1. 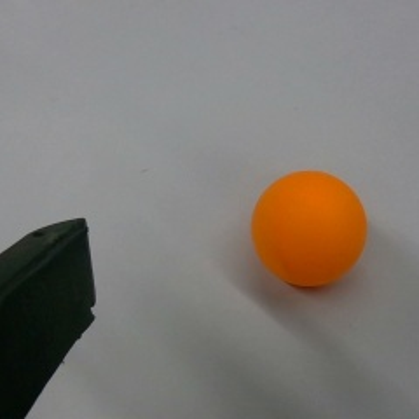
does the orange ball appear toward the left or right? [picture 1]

Right

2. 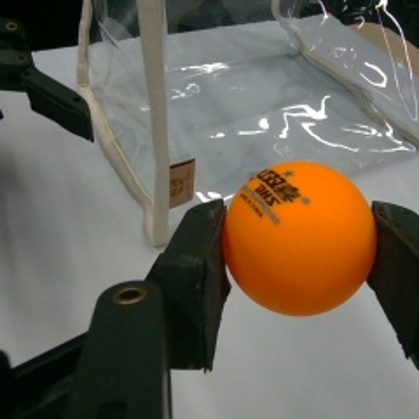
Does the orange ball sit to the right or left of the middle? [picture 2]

Right

